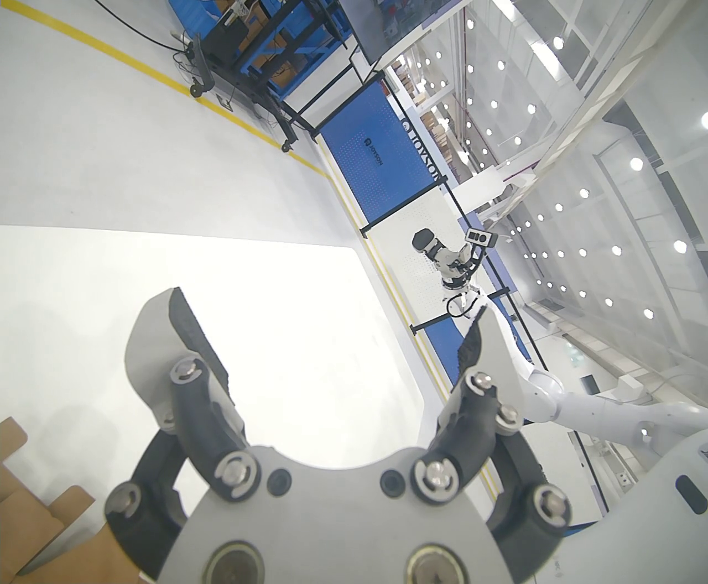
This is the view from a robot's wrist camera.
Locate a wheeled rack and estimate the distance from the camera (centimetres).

column 243, row 67, 198.1cm

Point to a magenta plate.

not in frame

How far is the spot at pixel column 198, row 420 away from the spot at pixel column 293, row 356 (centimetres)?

37.4

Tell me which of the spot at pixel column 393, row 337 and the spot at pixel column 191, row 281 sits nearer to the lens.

spot at pixel column 191, row 281

